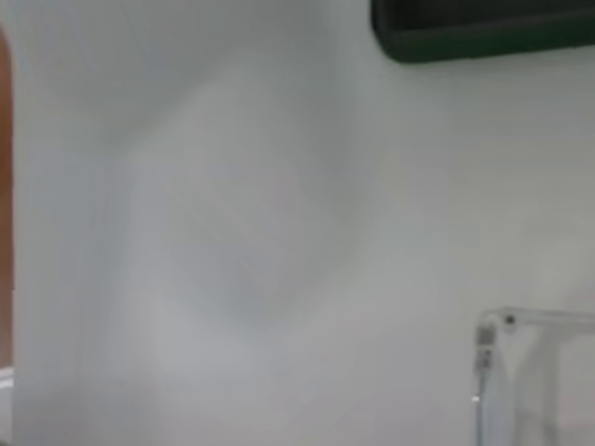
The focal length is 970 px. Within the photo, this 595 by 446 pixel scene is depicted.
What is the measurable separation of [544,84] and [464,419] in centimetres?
11.5

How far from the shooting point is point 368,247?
12.40 inches

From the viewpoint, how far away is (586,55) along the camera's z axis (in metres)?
0.32

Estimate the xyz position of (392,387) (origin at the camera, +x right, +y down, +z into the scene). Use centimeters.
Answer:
(2.9, 5.1, 29.6)

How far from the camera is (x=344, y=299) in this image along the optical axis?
0.31 metres

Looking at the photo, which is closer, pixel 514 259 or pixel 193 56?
pixel 514 259

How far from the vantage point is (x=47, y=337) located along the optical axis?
33.3 cm

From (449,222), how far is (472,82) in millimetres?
51

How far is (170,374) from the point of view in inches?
12.47

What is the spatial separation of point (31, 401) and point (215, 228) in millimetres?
82

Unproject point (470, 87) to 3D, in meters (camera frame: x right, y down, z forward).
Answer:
(0.058, -0.046, 0.326)

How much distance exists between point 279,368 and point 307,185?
2.49 inches

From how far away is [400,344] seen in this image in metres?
0.30

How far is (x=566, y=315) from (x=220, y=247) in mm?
116

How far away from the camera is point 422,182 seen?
1.044 feet

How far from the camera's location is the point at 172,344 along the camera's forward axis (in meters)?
0.32

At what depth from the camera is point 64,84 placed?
371 millimetres

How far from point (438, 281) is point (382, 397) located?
0.133 feet

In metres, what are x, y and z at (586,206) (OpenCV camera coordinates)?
(0.091, -0.005, 0.300)
